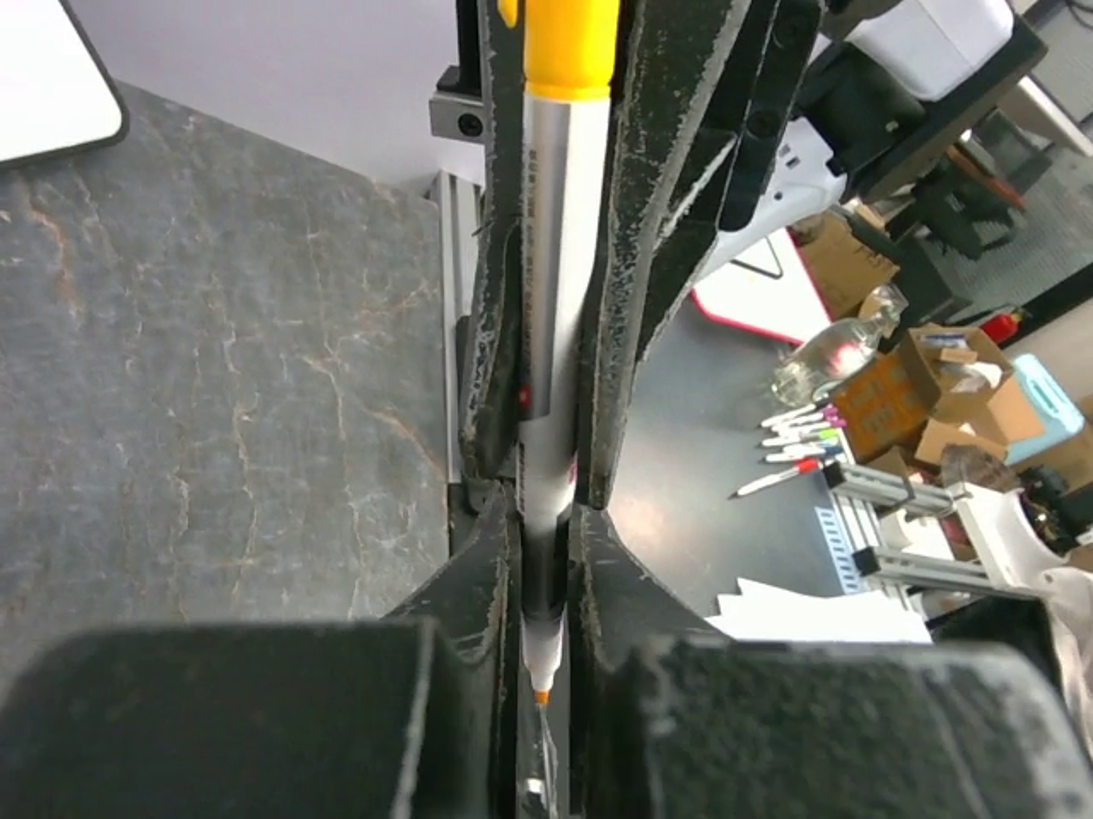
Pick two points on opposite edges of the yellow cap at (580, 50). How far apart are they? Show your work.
Actual size: about 1.1 cm
Endpoints: (525, 50), (613, 50)
Size in the image = 613 - 525 = 88 px
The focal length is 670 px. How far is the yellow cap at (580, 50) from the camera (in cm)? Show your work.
Depth = focal length * actual size / size in the image = 670 * 1.1 / 88 = 8.4 cm
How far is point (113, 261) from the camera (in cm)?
46.7
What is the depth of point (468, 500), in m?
0.526
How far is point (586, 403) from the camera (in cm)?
10.5
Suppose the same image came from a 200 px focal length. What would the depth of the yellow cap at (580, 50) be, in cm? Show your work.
Depth = focal length * actual size / size in the image = 200 * 1.1 / 88 = 2.5 cm
